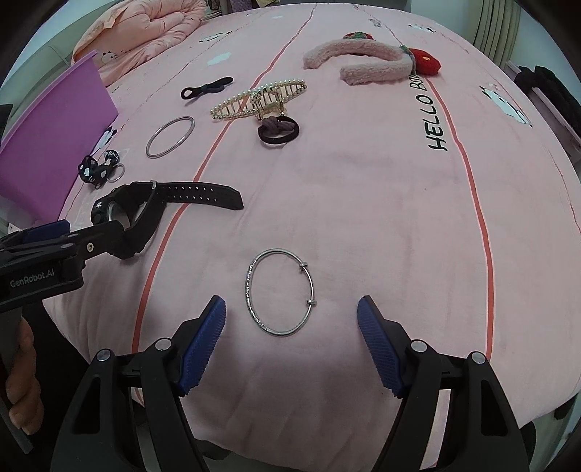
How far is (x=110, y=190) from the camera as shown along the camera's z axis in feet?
0.659

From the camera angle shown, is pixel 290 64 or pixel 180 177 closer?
pixel 180 177

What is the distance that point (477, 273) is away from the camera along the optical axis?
0.386 ft

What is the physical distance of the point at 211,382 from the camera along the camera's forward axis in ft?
0.383

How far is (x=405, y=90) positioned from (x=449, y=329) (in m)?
0.272

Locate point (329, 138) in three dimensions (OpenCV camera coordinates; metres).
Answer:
(0.034, -0.097, 0.180)

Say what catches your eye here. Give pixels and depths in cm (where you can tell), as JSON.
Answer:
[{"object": "folded peach quilt", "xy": [145, 28]}, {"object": "sliding clasp", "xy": [303, 265], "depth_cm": 13.6}]

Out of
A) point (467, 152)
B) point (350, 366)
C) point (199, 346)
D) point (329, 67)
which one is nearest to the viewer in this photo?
point (199, 346)

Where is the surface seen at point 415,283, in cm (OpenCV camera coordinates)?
(7.7, 2.2, 12.3)

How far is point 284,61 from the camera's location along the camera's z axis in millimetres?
271

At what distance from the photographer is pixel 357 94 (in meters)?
0.205

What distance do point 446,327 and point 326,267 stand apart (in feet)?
0.293

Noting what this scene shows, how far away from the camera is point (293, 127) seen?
0.184 meters

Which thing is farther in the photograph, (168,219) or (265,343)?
(168,219)

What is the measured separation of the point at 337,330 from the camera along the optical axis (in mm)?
121

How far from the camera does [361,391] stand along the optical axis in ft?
0.346

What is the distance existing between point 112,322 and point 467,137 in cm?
39.7

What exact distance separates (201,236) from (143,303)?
0.232 feet
